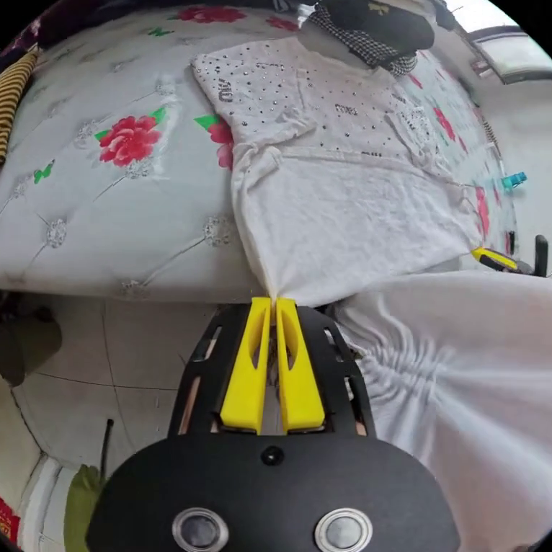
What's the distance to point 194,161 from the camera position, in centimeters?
Around 20.1 cm.

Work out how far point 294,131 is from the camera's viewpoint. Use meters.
I'd estimate 0.234 m.

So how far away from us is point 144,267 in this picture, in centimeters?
18.9 cm, roughly.

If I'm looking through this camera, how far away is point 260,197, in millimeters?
231 mm or so.

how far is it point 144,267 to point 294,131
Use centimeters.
roughly 24.8 cm

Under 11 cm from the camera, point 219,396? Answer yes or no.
yes

